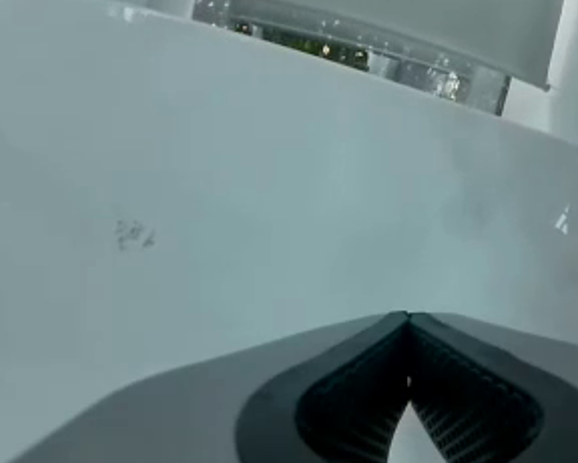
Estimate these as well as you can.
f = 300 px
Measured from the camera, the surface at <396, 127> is 10.4 inches away.
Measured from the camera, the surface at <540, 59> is 17.0 inches away.
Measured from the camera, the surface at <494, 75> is 24.2 inches away.
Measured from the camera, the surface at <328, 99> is 10.1 inches away.
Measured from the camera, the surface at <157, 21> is 9.5 inches away.
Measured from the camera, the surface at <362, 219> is 11.7 inches away.
